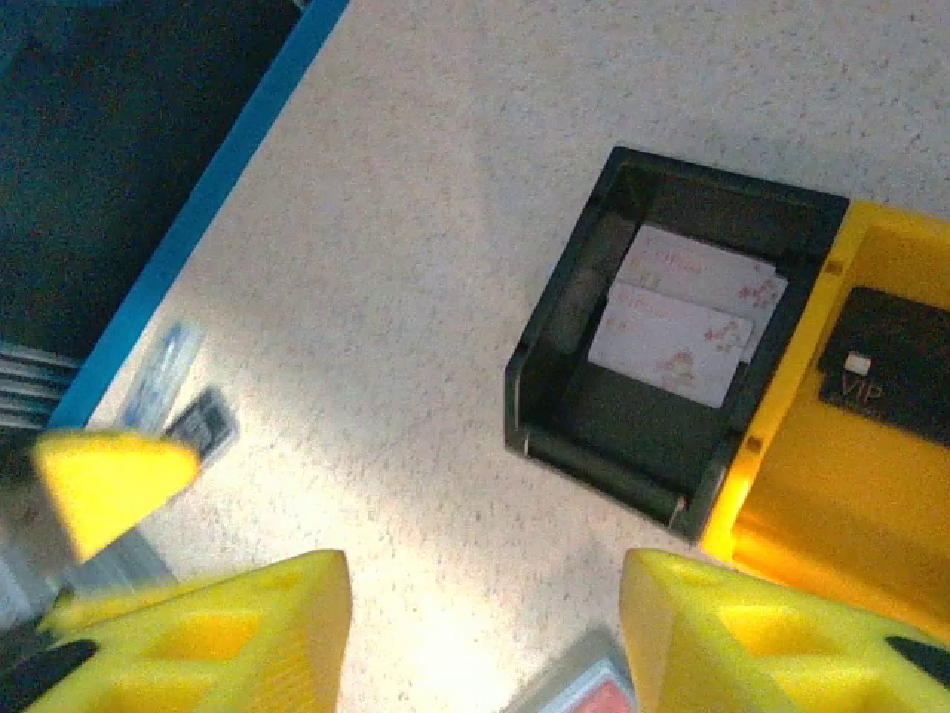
Q: Should you shift left or right to be lined up with the square black plastic bin at (551, 351)?
A: Right.
Q: How far forward along the gripper's axis does the square black plastic bin at (551, 351) sit relative to the gripper's fingertips?
A: 23.2 centimeters.
